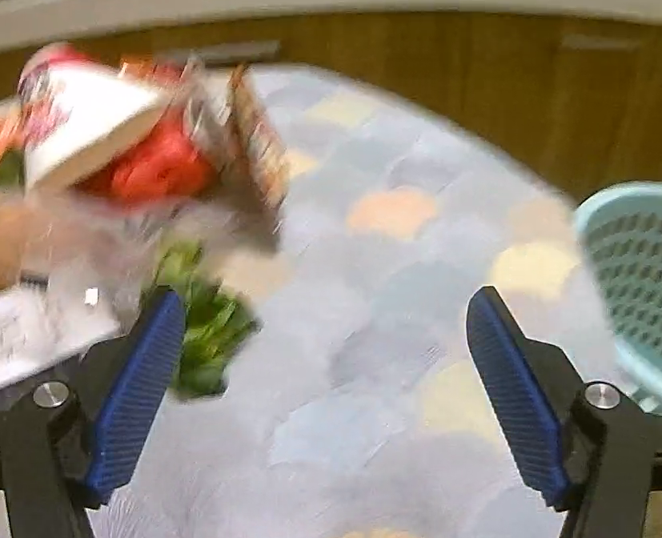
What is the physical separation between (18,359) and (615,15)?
2.330ft

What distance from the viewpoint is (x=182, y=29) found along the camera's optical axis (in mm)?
471

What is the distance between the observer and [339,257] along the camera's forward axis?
0.909 ft

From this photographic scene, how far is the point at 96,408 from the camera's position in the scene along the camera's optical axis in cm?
7.4

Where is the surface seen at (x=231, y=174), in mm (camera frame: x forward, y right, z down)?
(303, -63, -59)

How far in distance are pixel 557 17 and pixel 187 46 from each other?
1.492ft

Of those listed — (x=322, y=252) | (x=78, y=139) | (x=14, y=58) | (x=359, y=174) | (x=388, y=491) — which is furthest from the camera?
(x=14, y=58)

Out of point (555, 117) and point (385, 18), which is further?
point (555, 117)

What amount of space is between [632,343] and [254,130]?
20.07 inches

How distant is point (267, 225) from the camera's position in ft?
0.977

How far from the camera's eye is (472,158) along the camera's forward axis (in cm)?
34.6

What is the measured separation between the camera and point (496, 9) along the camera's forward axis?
0.498m

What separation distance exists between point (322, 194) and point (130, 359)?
244 millimetres

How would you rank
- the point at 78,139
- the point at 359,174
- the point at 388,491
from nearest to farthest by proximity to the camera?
1. the point at 388,491
2. the point at 78,139
3. the point at 359,174

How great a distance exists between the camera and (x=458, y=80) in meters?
0.563

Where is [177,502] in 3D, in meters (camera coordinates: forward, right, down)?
(0.178, -0.061, 0.097)

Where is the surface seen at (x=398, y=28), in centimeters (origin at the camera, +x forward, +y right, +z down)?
(50.7, 7.8, -27.0)

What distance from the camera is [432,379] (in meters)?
0.220

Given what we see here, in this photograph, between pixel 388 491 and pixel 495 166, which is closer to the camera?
pixel 388 491

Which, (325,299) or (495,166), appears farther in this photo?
(495,166)

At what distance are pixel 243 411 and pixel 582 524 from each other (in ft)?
0.570

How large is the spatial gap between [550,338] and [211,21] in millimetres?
453

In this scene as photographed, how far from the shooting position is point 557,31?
0.528 meters
